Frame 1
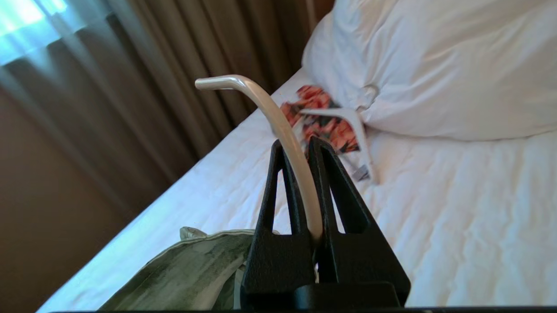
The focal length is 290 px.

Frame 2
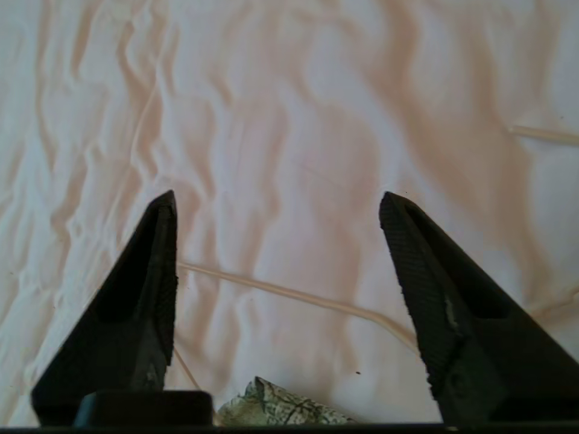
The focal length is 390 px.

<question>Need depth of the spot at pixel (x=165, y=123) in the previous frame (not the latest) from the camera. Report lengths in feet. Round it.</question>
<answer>6 ft</answer>
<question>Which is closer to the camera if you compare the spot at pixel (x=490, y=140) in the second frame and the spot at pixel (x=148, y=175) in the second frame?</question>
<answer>the spot at pixel (x=490, y=140) in the second frame</answer>
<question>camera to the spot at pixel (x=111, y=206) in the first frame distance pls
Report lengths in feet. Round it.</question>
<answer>5 ft</answer>
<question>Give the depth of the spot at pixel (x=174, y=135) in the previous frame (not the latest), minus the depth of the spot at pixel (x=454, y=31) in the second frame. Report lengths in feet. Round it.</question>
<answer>5 ft</answer>
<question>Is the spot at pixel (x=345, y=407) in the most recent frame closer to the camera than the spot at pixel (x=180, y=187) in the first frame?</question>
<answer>yes</answer>
